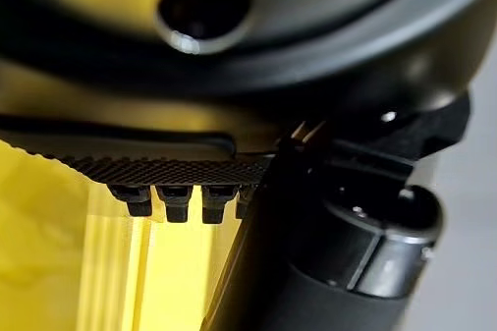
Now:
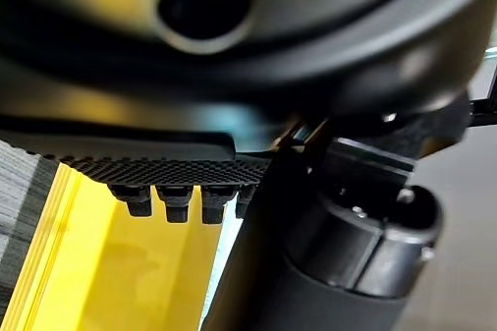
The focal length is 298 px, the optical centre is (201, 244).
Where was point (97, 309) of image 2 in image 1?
[3, 215]
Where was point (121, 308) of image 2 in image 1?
[35, 214]
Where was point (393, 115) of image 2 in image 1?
on the gripper
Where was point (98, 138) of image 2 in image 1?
on the gripper
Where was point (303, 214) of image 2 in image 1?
on the gripper
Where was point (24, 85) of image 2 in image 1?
on the gripper
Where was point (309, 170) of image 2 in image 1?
on the gripper
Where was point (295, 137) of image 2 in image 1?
on the gripper
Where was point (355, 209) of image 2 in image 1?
on the gripper
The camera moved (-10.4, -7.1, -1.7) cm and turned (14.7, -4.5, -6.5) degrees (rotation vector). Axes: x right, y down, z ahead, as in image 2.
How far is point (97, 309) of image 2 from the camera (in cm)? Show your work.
In image 1: (3, 215)
Lens distortion: small
Without the rotation = (3, 215) rotated by (-14.7, 4.5, 6.5) degrees = (35, 271)
Disparity in x = 35 − 97 = -62 px
Pixels from centre = 35 − 201 = -166 px
Depth = (focal length × move right − pixels from centre × move ahead) ÷ disparity = (298 × (-10.4) − (-166) × (-1.7)) ÷ (-62) = (-3099.2 − 282.2) ÷ (-62) = -3381.4 ÷ (-62) = 54.5 cm
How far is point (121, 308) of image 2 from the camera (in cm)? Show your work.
In image 1: (35, 214)
Lens distortion: small
Without the rotation = (35, 214) rotated by (-14.7, 4.5, 6.5) degrees = (65, 274)
Disparity in x = 65 − 121 = -56 px
Pixels from centre = 65 − 201 = -136 px
Depth = (focal length × move right − pixels from centre × move ahead) ÷ disparity = (298 × (-10.4) − (-136) × (-1.7)) ÷ (-56) = (-3099.2 − 231.2) ÷ (-56) = -3330.4 ÷ (-56) = 59.5 cm
